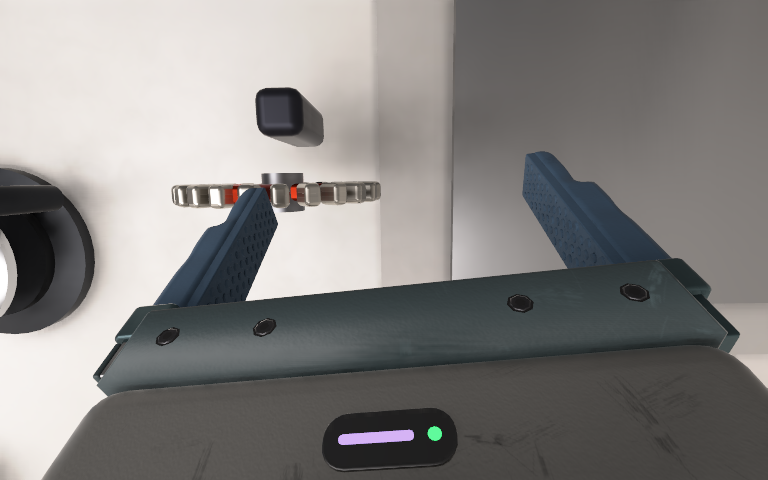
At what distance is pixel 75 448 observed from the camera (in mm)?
58

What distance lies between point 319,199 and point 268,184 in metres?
0.050

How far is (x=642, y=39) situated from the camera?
328mm

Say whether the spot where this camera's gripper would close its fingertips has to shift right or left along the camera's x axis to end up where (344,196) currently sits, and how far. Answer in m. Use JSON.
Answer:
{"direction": "left", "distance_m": 0.025}

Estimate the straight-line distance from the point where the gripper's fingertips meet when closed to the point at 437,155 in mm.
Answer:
208

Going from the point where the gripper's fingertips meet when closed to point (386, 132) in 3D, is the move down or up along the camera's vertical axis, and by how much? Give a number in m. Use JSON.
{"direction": "up", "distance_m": 0.081}

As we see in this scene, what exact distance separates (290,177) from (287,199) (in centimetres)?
5.1

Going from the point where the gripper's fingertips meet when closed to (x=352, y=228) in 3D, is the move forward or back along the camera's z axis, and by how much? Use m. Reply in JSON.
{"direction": "forward", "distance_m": 0.211}

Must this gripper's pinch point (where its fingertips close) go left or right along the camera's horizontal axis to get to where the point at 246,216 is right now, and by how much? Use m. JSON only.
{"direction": "left", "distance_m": 0.057}

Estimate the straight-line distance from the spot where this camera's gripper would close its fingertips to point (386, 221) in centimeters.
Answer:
20.5

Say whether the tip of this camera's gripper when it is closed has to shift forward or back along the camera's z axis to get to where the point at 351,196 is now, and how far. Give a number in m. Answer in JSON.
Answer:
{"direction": "forward", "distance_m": 0.043}

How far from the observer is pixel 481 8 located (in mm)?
325

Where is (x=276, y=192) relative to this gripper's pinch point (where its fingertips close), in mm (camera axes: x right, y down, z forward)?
(-56, -1, 15)

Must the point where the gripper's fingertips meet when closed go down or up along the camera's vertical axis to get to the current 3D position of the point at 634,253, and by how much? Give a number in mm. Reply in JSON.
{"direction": "down", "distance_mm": 25}

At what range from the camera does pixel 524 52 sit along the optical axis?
1.083 feet

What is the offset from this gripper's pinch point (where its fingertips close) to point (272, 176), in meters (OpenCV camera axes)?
(-0.072, -0.017, 0.062)

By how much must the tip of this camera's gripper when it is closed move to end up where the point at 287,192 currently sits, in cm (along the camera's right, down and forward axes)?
(-5.2, -0.2, 1.8)

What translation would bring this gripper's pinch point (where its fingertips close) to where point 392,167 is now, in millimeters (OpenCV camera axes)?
(4, -49, 196)

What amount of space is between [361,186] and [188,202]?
0.292 feet

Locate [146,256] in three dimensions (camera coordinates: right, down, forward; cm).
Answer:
(-24.5, 1.7, 38.0)
